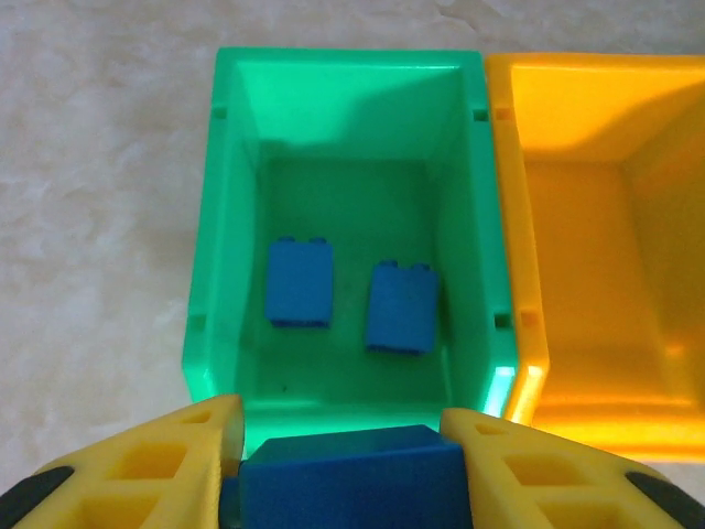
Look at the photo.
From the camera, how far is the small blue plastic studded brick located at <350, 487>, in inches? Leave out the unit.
2.8
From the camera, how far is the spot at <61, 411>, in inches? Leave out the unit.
8.7
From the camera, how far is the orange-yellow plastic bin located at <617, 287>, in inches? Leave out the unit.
9.5
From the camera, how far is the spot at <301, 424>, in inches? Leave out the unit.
7.1
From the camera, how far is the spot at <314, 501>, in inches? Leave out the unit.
2.8
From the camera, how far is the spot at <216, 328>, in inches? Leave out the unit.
6.3
